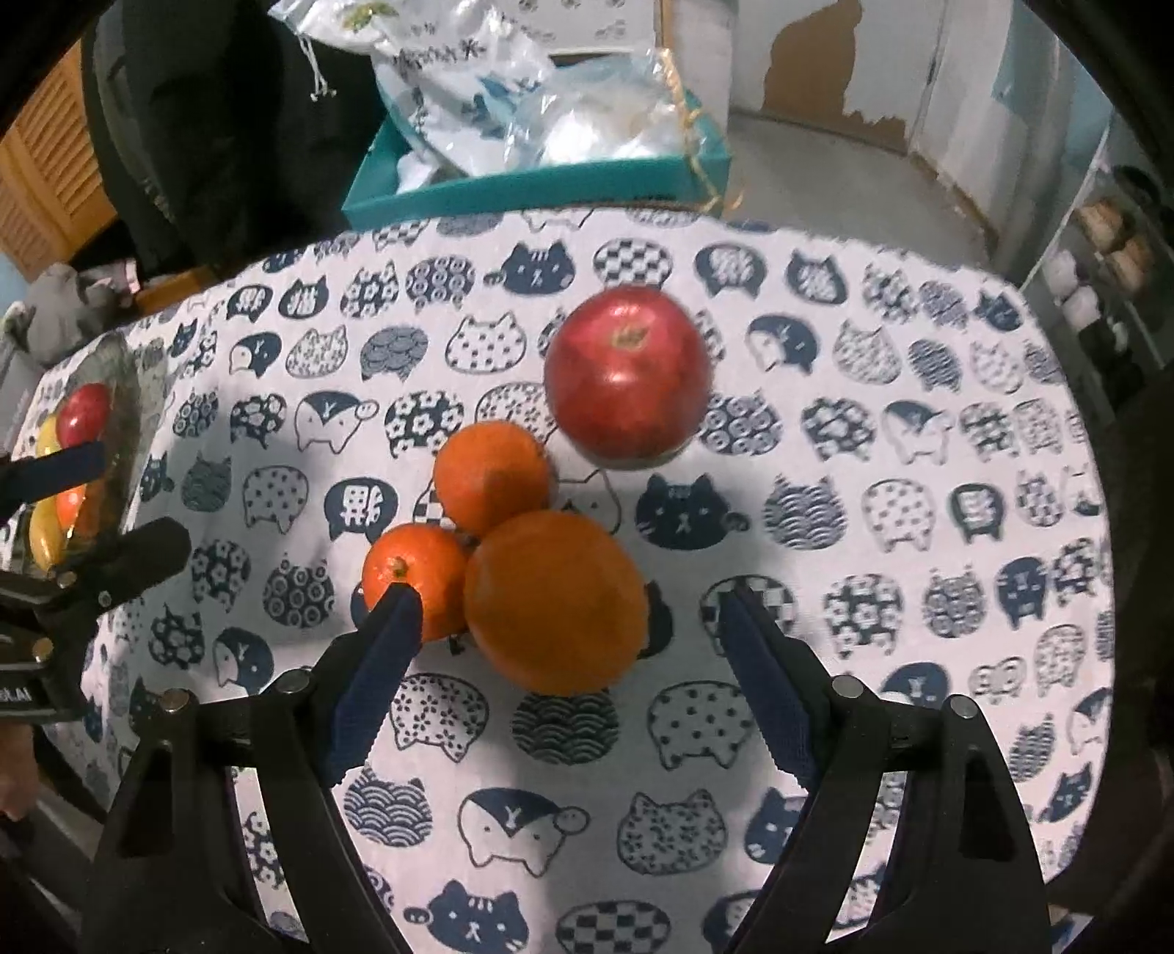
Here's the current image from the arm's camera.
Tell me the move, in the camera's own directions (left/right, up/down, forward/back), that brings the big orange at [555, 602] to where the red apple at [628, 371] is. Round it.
Right by 2 cm / up by 7 cm / forward by 3 cm.

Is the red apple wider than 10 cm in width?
No.

